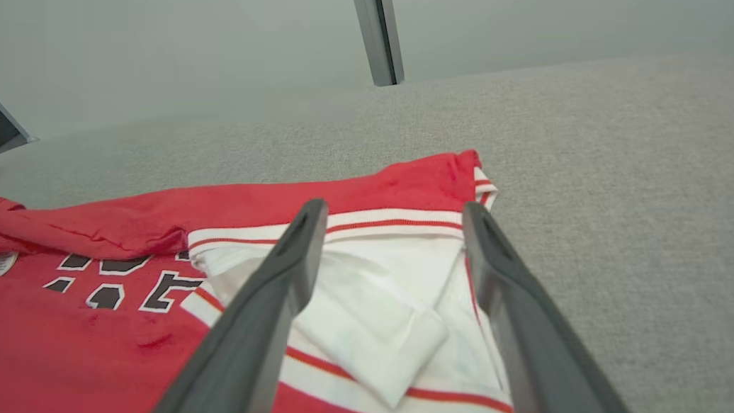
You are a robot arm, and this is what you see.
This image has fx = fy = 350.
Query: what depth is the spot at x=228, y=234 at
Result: 213mm
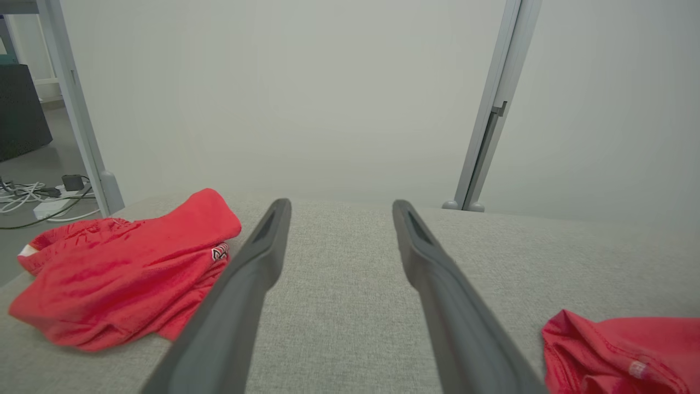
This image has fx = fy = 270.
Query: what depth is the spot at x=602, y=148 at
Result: 628mm
